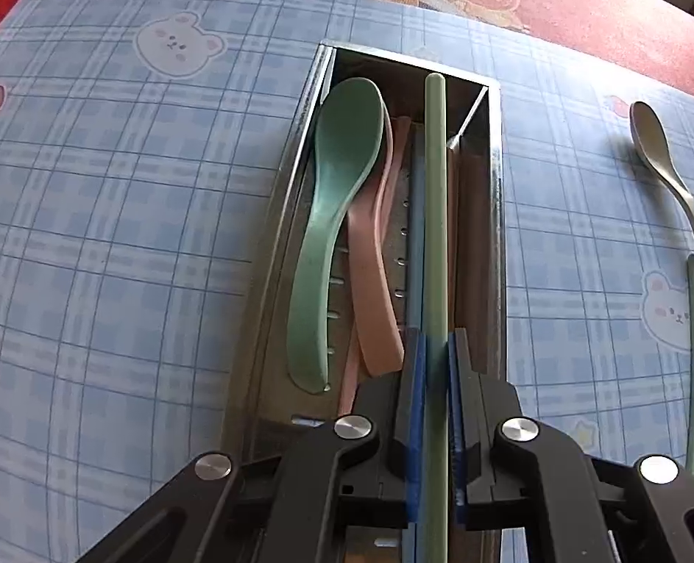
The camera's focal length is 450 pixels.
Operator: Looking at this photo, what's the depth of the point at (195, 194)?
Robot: About 21 cm.
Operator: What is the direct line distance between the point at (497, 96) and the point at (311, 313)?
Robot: About 14 cm.
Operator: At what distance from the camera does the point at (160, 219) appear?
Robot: About 20 cm.
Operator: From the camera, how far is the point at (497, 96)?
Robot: About 21 cm.
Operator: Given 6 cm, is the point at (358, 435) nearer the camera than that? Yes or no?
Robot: No.
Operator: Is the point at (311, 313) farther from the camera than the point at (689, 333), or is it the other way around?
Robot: The point at (689, 333).
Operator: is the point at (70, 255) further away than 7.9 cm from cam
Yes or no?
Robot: Yes.
